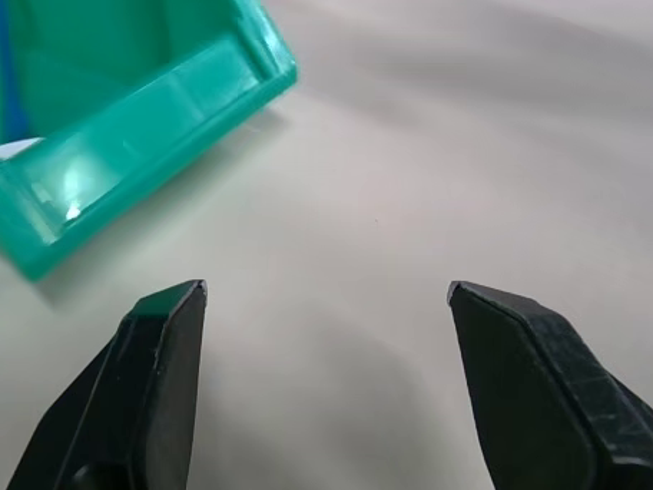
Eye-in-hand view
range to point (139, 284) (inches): 6
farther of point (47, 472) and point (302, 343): point (302, 343)
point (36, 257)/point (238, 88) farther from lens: point (238, 88)
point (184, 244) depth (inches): 7
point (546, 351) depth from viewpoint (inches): 3
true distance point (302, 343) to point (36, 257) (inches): 3
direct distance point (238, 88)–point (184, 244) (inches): 2
